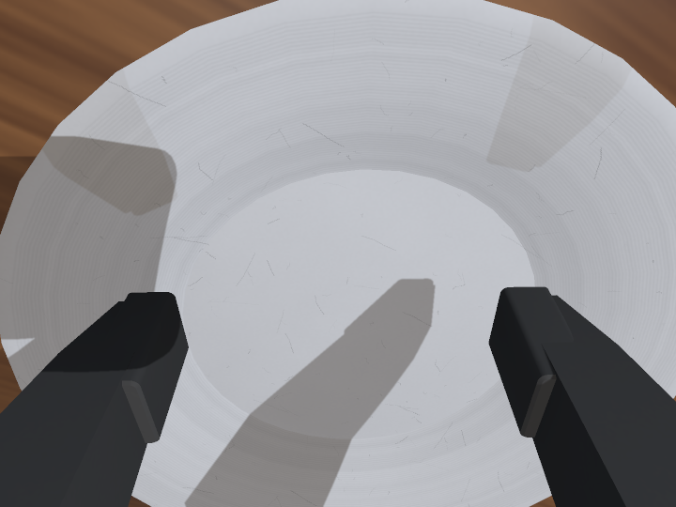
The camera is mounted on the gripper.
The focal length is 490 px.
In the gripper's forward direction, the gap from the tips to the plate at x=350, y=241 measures 2.5 centimetres.
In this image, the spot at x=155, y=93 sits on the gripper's left.
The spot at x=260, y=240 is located 3.1 centimetres from the end effector's fingertips.
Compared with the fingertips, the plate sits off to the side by 0.3 centimetres to the right.
